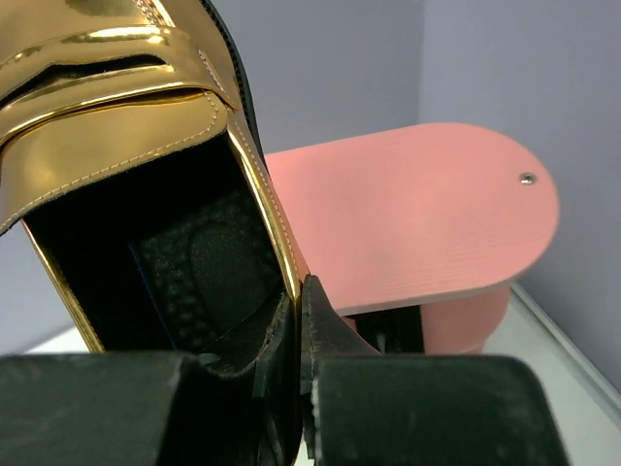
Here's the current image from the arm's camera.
[request] Which is closer to where the photo was taken from, pixel <442, 21> or pixel <391, 291>?
(A) pixel <391, 291>
(B) pixel <442, 21>
[reply] A
[request] Which is closer to where the photo was taken from, pixel <484, 165> or pixel <211, 78>?
(A) pixel <211, 78>
(B) pixel <484, 165>
[reply] A
[request] Which is closer to where the photo was taken from, pixel <574, 298> or pixel <382, 163>?
(A) pixel <574, 298>
(B) pixel <382, 163>
[reply] B
[request] What's the distance to pixel <24, 249> from the camera position?
(A) 58.1 centimetres
(B) 5.8 centimetres
(C) 12.5 centimetres
(D) 27.0 centimetres
[reply] A
[request] How far does pixel <391, 291> sit from pixel <484, 165>?
(A) 15.3 centimetres
(B) 7.6 centimetres
[reply] A
[request] Report the point-to-point distance between pixel <442, 21> and pixel <211, 78>.
(A) 56.1 centimetres
(B) 81.2 centimetres
[reply] A
[request] What is the distance between pixel <574, 298> and pixel <24, 249>, measured point to point?
(A) 53.8 centimetres
(B) 34.6 centimetres
(C) 83.6 centimetres
[reply] C
